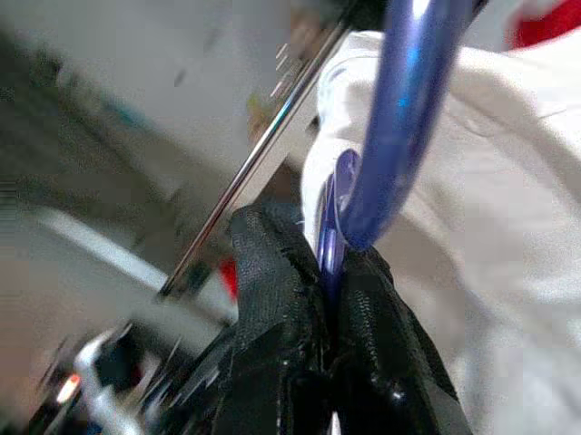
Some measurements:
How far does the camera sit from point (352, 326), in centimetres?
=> 6.2 cm.
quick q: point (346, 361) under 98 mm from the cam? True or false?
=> True.
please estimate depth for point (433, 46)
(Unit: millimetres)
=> 54 mm.
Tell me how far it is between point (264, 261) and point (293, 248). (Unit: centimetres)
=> 0.6 cm.
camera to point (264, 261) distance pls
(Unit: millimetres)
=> 72 mm.
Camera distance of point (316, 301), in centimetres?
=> 6.4 cm.
